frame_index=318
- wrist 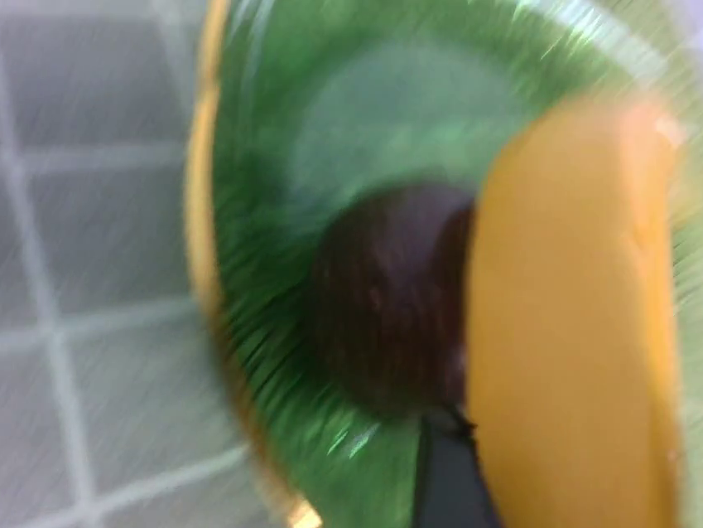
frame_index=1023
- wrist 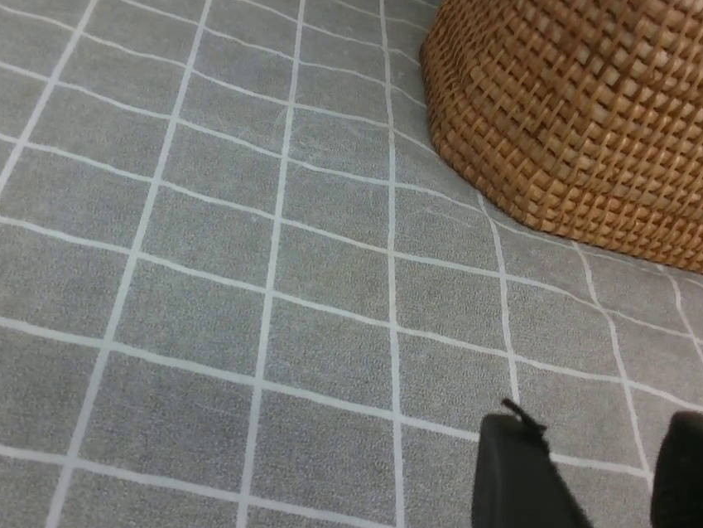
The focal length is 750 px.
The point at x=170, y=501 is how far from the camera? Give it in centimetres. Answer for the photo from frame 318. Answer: about 19.5 cm
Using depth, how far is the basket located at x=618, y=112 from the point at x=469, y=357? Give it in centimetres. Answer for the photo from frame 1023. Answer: about 12.2 cm
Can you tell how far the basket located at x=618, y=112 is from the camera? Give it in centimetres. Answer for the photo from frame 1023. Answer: about 31.8 cm
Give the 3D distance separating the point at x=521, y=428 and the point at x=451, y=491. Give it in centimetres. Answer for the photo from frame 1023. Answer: about 14.1 cm
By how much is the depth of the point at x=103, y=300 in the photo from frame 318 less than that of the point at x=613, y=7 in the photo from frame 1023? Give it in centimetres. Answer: 10.0 cm
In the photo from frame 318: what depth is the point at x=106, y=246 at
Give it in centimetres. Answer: about 20.3 cm
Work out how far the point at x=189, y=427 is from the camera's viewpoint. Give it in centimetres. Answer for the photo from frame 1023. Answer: about 21.8 cm
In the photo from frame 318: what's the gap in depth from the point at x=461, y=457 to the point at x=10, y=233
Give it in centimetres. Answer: about 9.0 cm
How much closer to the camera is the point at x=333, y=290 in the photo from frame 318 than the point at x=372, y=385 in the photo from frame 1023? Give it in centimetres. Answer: 6.4 cm
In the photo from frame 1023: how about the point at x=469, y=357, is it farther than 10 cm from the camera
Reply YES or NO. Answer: YES
